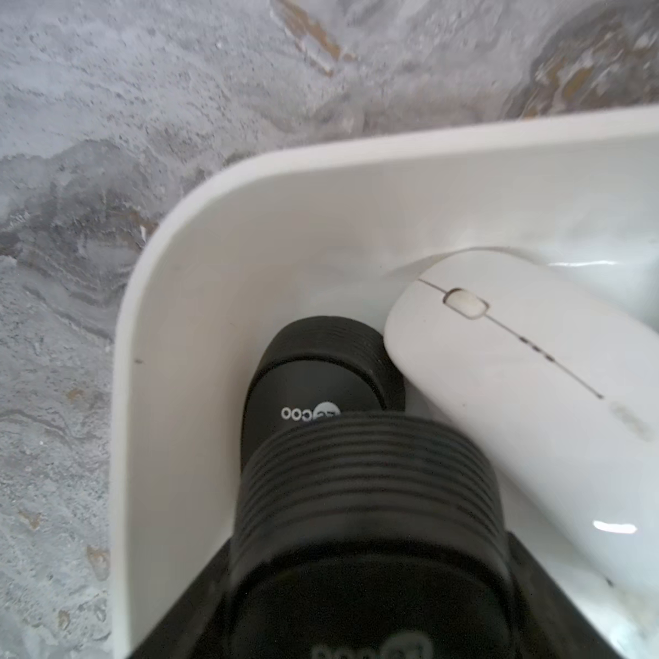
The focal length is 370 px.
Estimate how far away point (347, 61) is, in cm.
15.2
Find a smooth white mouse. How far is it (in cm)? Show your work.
Pixel: (597, 415)
Edges: (512, 478), (657, 334)
Span in pixels = √((657 − 512)² + (478 − 334)²) = 204 px
True span ≈ 5.5 cm
Depth = focal length × true span / span in pixels = 370 × 5.5 / 204 = 10.0 cm
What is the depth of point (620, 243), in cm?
13.0
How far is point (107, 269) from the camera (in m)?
0.172
